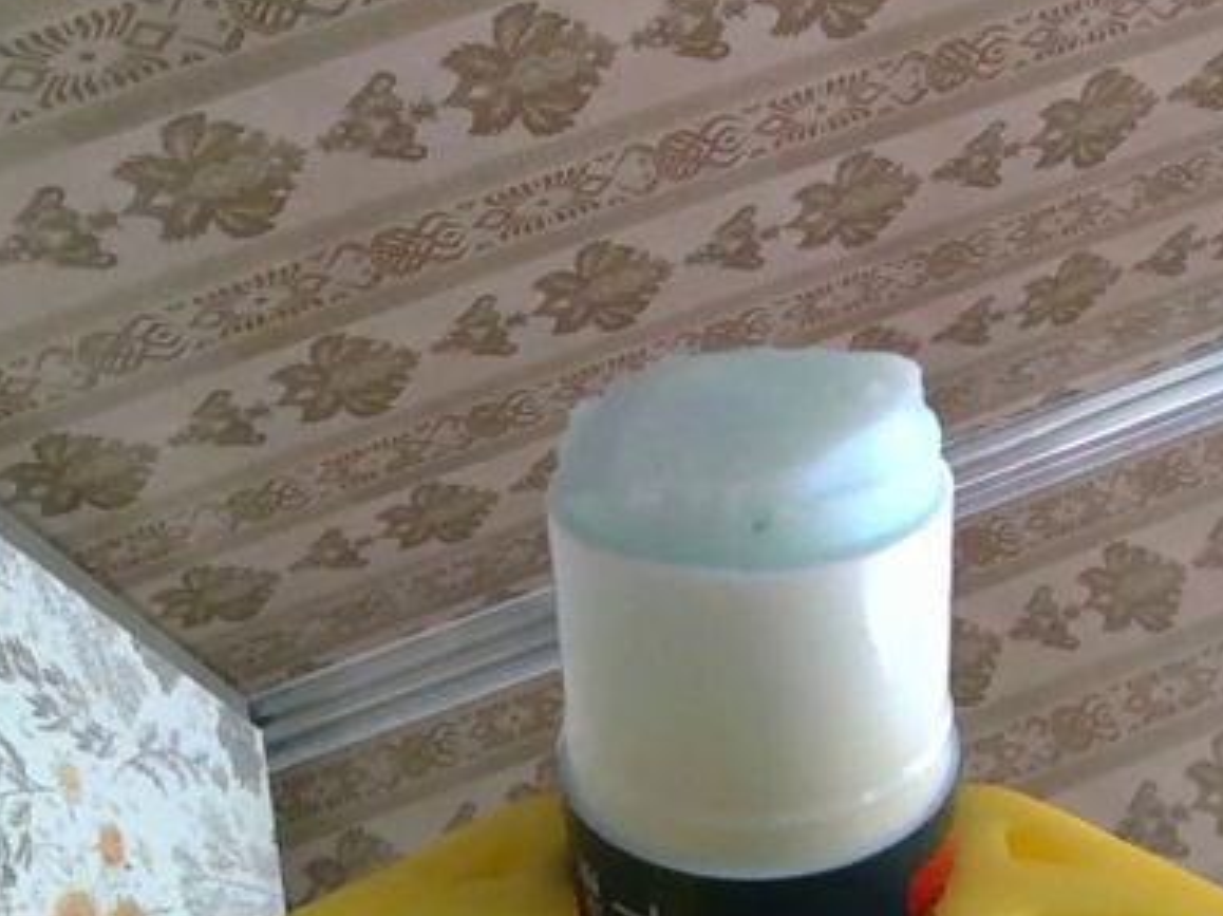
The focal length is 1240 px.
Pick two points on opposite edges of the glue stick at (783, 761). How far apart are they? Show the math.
Real size ≈ 2.4 cm
Edge pixels: (561, 767), (954, 757)
Size in pixels = √((954 - 561)² + (767 - 757)²) = 393 px
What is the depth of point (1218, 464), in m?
0.87
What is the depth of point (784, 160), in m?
0.60
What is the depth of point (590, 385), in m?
0.69
